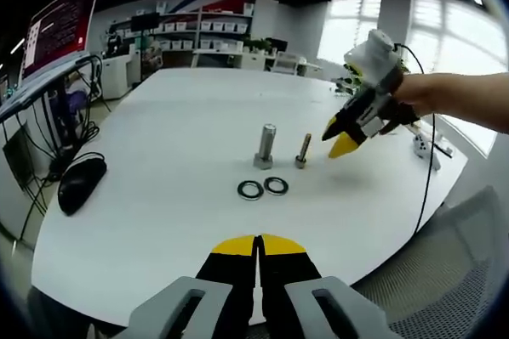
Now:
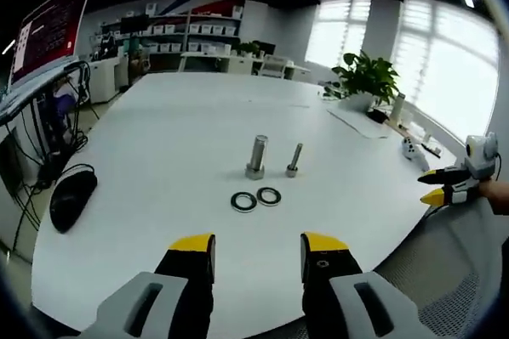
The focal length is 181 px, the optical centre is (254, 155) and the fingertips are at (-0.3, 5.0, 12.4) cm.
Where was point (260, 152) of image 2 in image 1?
[268, 141]
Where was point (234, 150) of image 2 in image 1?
[243, 142]
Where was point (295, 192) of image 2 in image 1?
[303, 183]
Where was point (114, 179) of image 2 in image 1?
[123, 167]
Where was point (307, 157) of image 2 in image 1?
[316, 150]
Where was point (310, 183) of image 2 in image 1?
[317, 175]
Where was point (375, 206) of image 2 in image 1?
[383, 202]
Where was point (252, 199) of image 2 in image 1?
[259, 188]
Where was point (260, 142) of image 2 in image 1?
[268, 131]
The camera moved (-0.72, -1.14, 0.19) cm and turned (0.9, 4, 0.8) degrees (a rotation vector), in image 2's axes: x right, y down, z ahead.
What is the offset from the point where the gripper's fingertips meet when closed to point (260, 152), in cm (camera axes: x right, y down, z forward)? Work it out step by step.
In image 1: (268, 141)
Lens distortion: small
Corrected for the turn = (268, 141) rotated by (-0.9, -4, -0.8) degrees = (255, 144)
Disparity in y = 144 - 152 = -8 px, too small to triangulate
Depth by eye ~ 26.3 cm
Right of the camera = (x - centre x) * depth / focal length = (260 - 254) * 26.3 / 181 = 0.9 cm
Down from the camera = (y - centre y) * depth / focal length = (152 - 155) * 26.3 / 181 = -0.4 cm
Offset = (right, down, depth) - fingertips = (0.9, -0.4, 26.3) - (-0.3, 5.0, 12.4) = (1.2, -5.4, 13.9) cm
Between the fingers? no
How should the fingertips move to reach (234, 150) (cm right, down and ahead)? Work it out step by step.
In image 1: (243, 142)
Lens distortion: small
Corrected for the turn = (243, 142) rotated by (-0.9, -4, -0.8) degrees = (230, 145)
Disparity in y = 145 - 150 = -5 px, too small to triangulate
Depth by eye ~ 34.0 cm
Right of the camera = (x - centre x) * depth / focal length = (234 - 254) * 34.0 / 181 = -3.8 cm
Down from the camera = (y - centre y) * depth / focal length = (150 - 155) * 34.0 / 181 = -0.9 cm
Offset = (right, down, depth) - fingertips = (-3.8, -0.9, 34.0) - (-0.3, 5.0, 12.4) = (-3.5, -5.9, 21.6) cm
Between the fingers? no
